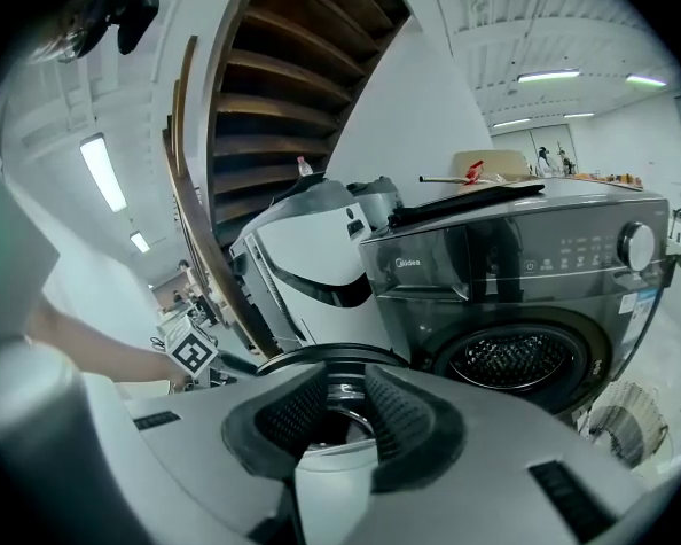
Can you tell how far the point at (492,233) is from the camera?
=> 19.3 centimeters
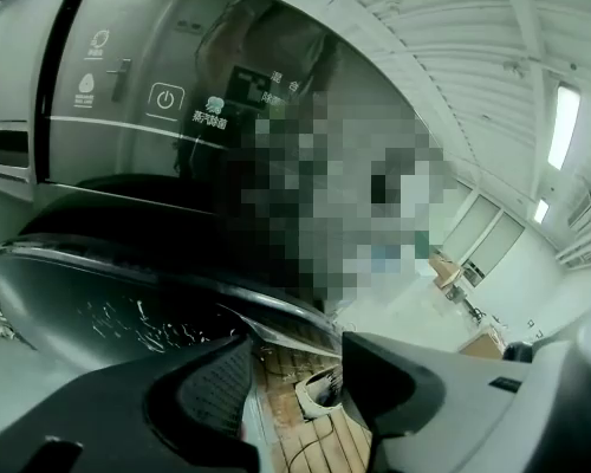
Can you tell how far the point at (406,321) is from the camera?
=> 192.2 centimeters
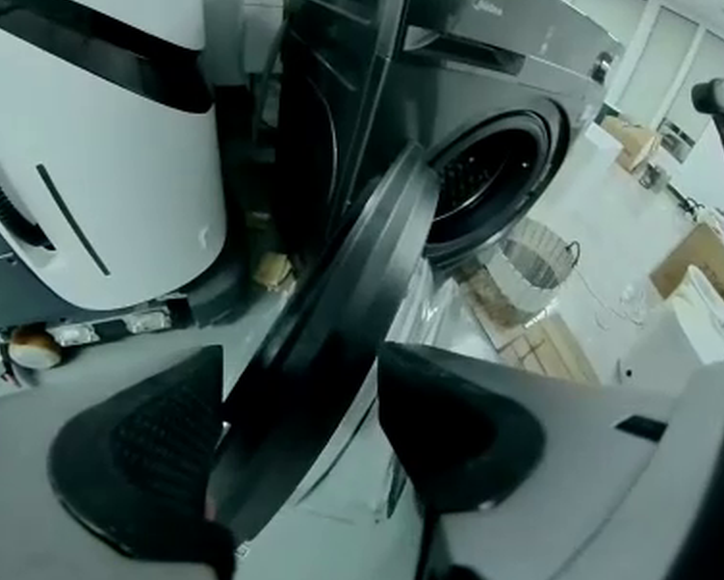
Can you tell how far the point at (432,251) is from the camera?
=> 74.9 centimeters
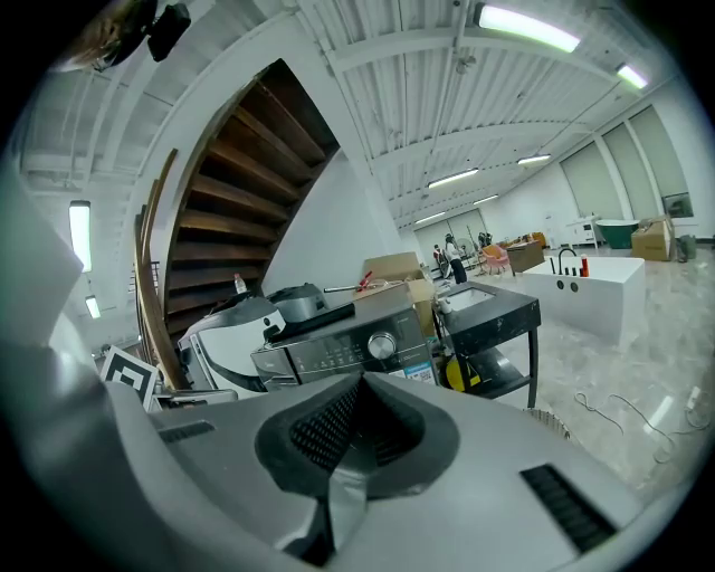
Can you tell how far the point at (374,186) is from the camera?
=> 234.7 centimeters
